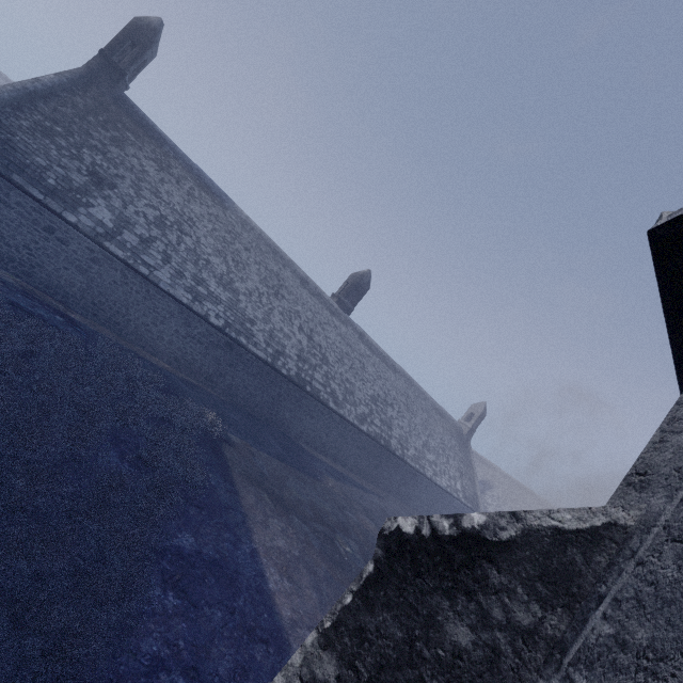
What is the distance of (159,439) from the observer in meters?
9.41

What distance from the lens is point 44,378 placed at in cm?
841

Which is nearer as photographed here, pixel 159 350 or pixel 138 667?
pixel 138 667

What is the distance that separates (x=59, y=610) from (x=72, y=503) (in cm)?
201

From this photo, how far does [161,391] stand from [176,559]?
7919mm

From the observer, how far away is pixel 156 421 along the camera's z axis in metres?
10.8

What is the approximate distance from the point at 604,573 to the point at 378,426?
23.8 metres

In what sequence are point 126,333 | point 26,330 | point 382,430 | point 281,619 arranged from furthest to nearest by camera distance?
point 382,430
point 126,333
point 26,330
point 281,619

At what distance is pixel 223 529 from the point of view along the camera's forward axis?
8383mm

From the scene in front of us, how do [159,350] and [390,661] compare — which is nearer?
[390,661]

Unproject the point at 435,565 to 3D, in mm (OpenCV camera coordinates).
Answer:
(639, 1513, 2311)

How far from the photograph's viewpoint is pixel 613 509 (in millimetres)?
2047

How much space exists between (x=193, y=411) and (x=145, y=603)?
7714mm

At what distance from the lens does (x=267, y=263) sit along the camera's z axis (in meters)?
22.2

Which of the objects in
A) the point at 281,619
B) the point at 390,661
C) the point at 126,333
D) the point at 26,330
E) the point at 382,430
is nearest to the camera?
the point at 390,661

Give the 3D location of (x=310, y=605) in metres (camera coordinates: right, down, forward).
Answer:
(-0.75, 6.32, 8.17)

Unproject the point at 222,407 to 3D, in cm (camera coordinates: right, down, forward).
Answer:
(-581, 320, 1667)

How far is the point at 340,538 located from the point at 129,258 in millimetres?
14263

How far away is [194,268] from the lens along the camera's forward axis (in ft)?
56.2

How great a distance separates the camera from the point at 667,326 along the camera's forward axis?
3520 mm

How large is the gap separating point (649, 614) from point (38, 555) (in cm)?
641

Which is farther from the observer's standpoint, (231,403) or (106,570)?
(231,403)

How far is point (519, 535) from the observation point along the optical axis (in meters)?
2.19
